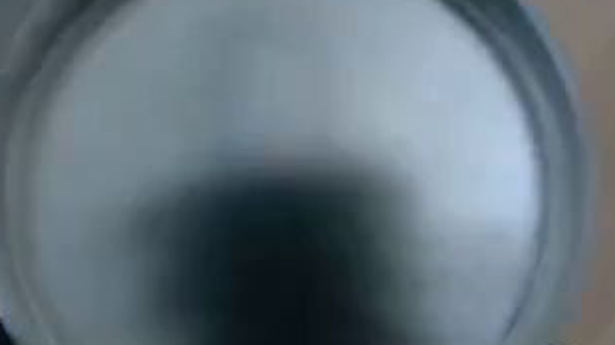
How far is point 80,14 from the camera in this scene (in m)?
0.076

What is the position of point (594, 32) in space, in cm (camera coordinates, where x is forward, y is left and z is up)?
(17.6, -7.0, 3.4)

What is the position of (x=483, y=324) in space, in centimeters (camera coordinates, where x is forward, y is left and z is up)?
(7.3, -1.9, -1.7)

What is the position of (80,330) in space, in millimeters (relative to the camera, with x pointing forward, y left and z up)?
(71, 26, -18)

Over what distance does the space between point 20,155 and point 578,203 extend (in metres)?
0.064

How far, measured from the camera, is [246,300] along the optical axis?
0.072m

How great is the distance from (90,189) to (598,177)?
0.138 metres

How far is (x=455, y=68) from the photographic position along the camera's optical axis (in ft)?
0.252

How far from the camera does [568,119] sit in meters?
0.077

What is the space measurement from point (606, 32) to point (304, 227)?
13.2cm

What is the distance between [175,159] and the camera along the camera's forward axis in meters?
0.074

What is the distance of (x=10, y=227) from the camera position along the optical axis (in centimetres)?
7.2

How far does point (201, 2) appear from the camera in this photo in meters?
0.077

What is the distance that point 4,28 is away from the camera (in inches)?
44.72

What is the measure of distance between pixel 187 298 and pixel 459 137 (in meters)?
0.036

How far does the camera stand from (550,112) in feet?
0.251
